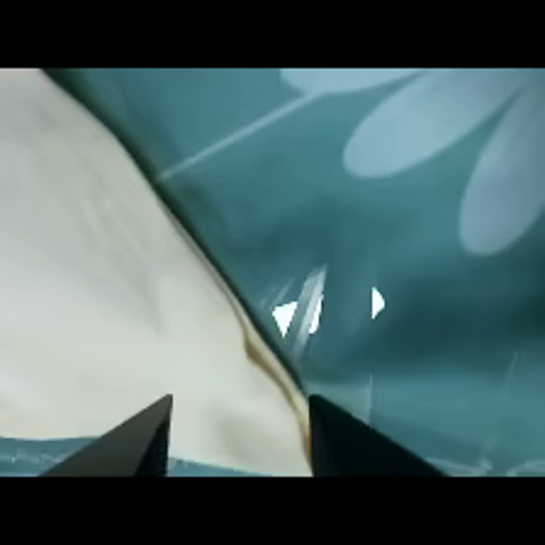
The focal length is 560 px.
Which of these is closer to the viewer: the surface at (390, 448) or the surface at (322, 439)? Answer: the surface at (390, 448)
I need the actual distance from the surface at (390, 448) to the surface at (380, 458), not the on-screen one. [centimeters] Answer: roughly 0.7 centimeters
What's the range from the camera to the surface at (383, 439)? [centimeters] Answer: roughly 15.4 centimeters
